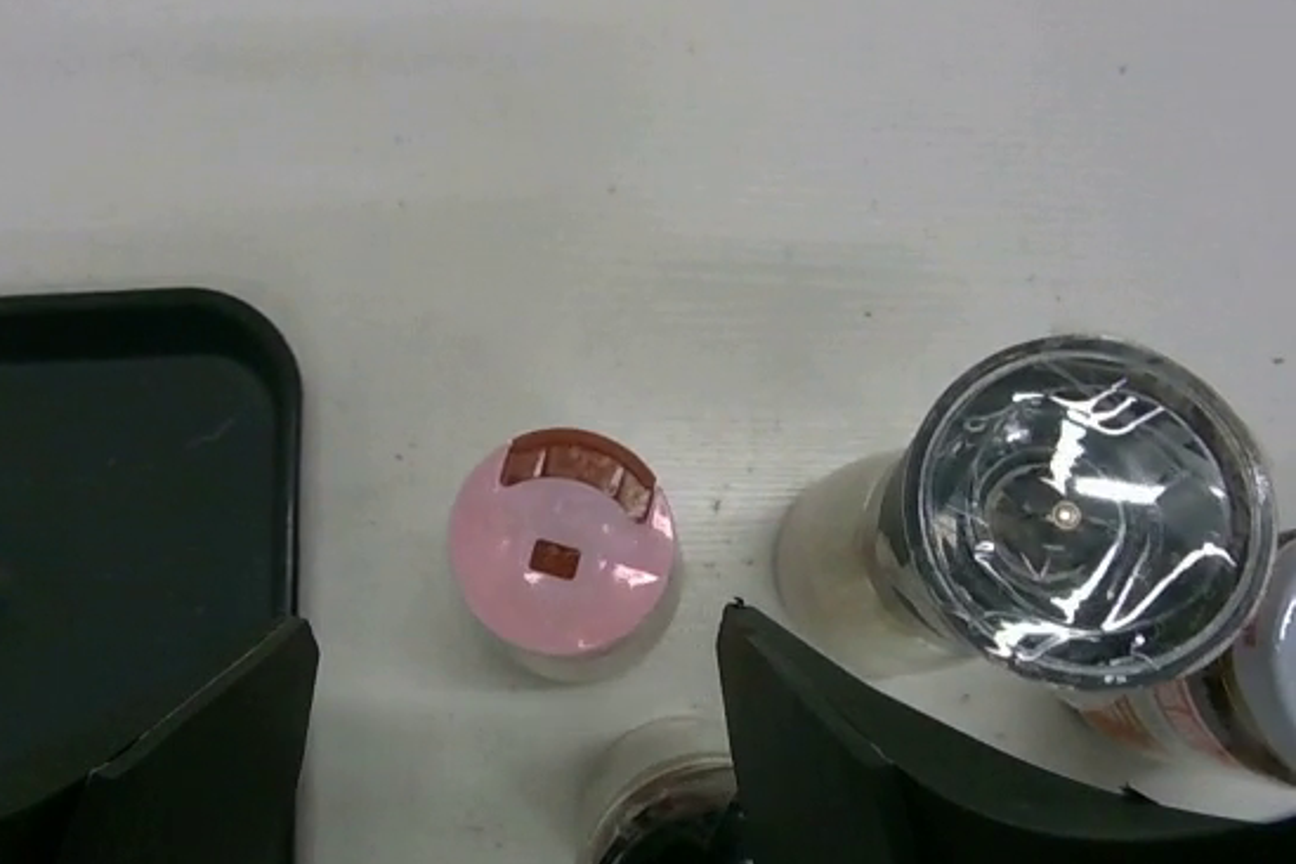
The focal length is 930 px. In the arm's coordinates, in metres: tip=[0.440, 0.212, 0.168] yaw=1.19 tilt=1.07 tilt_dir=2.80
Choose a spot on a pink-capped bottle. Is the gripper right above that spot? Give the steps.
Pink-capped bottle: pixel (565, 529)
Where the gripper would land: (534, 646)
Error right in the image ≈ 0.007 m
Error up in the image ≈ 0.023 m
Image right, in the arm's axes = (cos(yaw), sin(yaw)) = (cos(1.19), sin(1.19)) = (0.372, 0.928)
Image up, in the arm's axes = (-sin(yaw), cos(yaw)) = (-0.928, 0.372)
Move = error right × image right + error up × image up = 0.007 × (0.372, 0.928) + 0.023 × (-0.928, 0.372) = (-0.019, 0.015) m
Goal = tip + move = (0.440, 0.212) + (-0.019, 0.015) = (0.421, 0.227) m
Length of the move = √((-0.019)² + 0.015²) = 0.024 m
Lined up (within 0.02 m)? 0.024 ≥ 0.02, so no
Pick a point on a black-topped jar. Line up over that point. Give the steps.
Black-topped jar: pixel (1068, 529)
Where the gripper would land: (534, 646)
Error right in the image ≈ 0.095 m
Error up in the image ≈ 0.016 m
Image right, in the arm's axes = (cos(yaw), sin(yaw)) = (cos(1.19), sin(1.19)) = (0.372, 0.928)
Image up, in the arm's axes = (-sin(yaw), cos(yaw)) = (-0.928, 0.372)
Move = error right × image right + error up × image up = 0.095 × (0.372, 0.928) + 0.016 × (-0.928, 0.372) = (0.020, 0.094) m
Goal = tip + move = (0.440, 0.212) + (0.020, 0.094) = (0.460, 0.306) m
Length of the move = √(0.020² + 0.094²) = 0.096 m
Lined up to begin with (within 0.02 m)? 0.096 ≥ 0.02, so no
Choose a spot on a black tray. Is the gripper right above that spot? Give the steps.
Black tray: pixel (76, 463)
Where the gripper would land: (534, 646)
Error right in the image ≈ -0.162 m
Error up in the image ≈ 0.068 m
Image right, in the arm's axes = (cos(yaw), sin(yaw)) = (cos(1.19), sin(1.19)) = (0.372, 0.928)
Image up, in the arm's axes = (-sin(yaw), cos(yaw)) = (-0.928, 0.372)
Move = error right × image right + error up × image up = -0.162 × (0.372, 0.928) + 0.068 × (-0.928, 0.372) = (-0.123, -0.125) m
Goal = tip + move = (0.440, 0.212) + (-0.123, -0.125) = (0.317, 0.087) m
Length of the move = √((-0.123)² + (-0.125)²) = 0.175 m
Lined up (within 0.02 m)? 0.175 ≥ 0.02, so no
